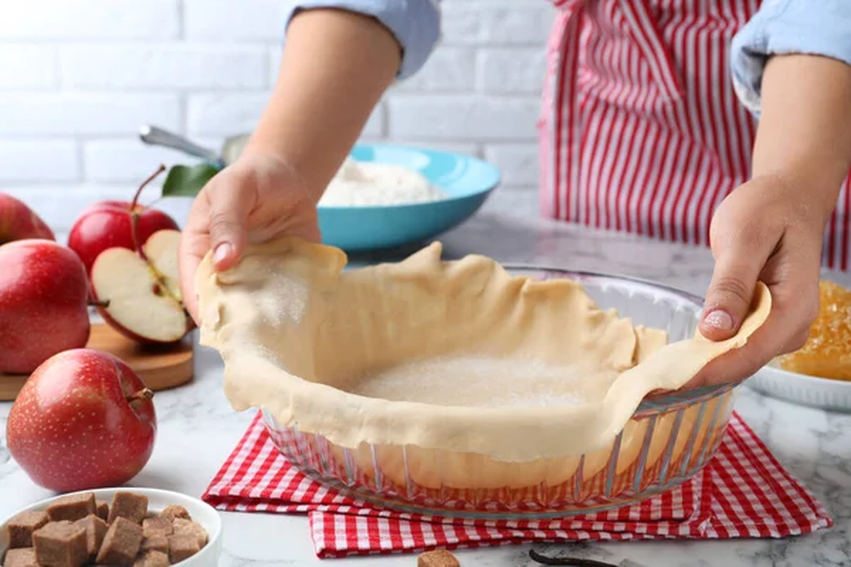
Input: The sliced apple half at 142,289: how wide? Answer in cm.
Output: about 6.6cm
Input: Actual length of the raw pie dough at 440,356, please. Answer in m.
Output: about 0.323m
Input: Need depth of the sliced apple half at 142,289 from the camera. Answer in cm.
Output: about 104.7cm
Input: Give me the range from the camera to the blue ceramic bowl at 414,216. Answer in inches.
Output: about 49.5in
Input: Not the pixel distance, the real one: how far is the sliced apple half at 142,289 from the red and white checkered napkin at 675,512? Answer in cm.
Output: about 42.7cm
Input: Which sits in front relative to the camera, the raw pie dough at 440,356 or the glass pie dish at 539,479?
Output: the glass pie dish
